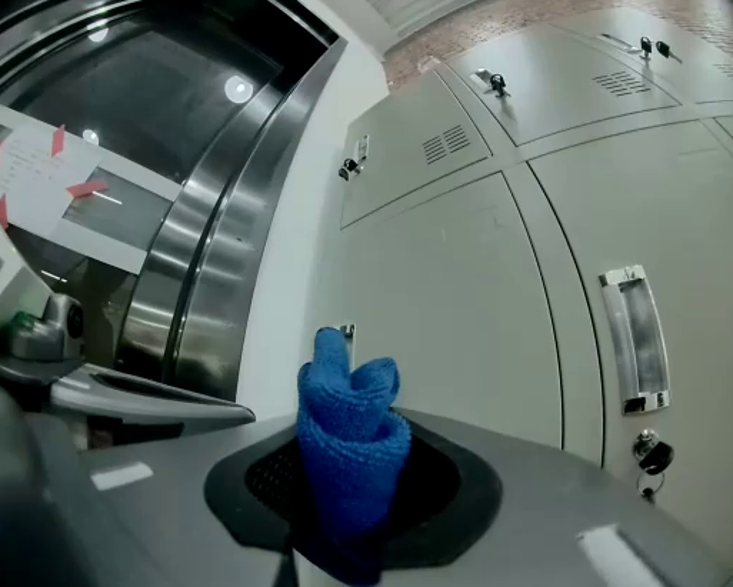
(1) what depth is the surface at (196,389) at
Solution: 0.187 m
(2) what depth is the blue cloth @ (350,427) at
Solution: 0.063 m
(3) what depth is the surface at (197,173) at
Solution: 0.420 m
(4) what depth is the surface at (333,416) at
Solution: 0.065 m
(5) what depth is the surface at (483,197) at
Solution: 0.210 m
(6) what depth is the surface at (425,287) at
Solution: 0.222 m
